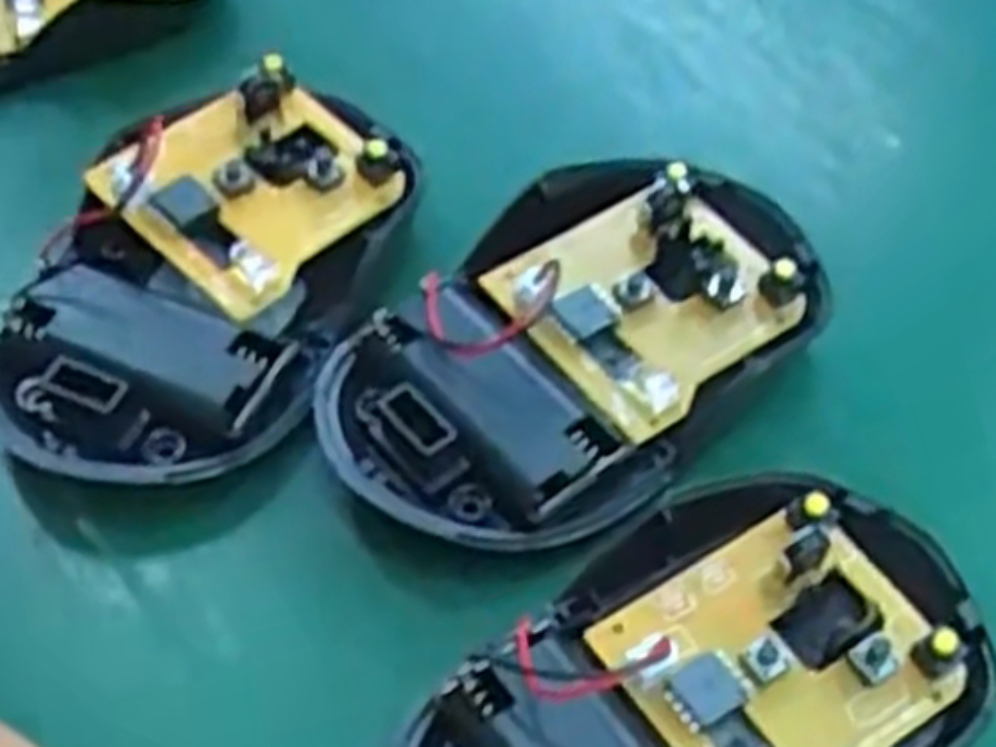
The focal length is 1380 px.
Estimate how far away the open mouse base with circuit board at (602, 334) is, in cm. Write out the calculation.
Edge pixels: (384, 516), (764, 195)
Physical span: about 9.0 cm
Span in the image = sqrt((764 - 384)^2 + (516 - 195)^2) = 497 px
Distance = focal length * physical span / span in the image = 1380 * 9.0 / 497 = 25.0 cm
